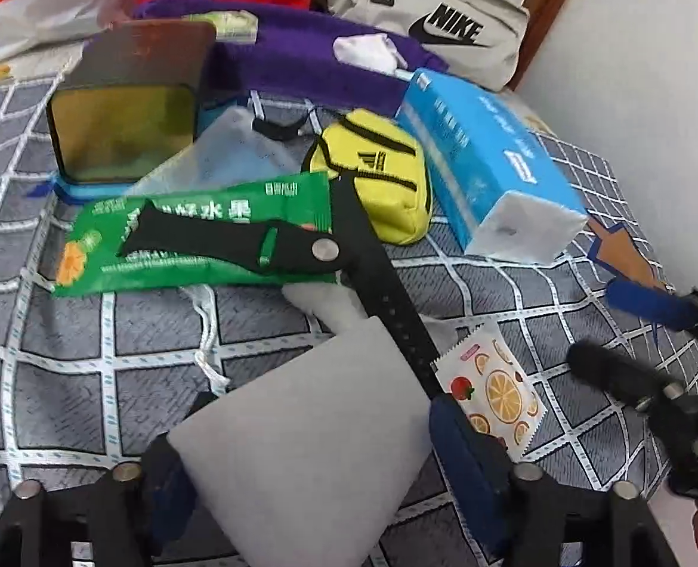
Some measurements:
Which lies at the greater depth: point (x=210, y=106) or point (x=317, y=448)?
That would be point (x=210, y=106).
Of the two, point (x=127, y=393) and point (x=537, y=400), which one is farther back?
Looks like point (x=537, y=400).
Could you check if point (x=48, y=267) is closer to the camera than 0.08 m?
Nope
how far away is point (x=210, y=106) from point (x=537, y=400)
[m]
About 0.285 m apart.
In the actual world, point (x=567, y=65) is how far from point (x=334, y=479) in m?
About 0.838 m, straight-line.
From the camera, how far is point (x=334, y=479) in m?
Estimated at 0.092 m.
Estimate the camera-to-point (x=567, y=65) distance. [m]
The depth is 0.564 m.
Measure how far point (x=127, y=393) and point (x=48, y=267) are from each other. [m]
Looks like 0.075 m.
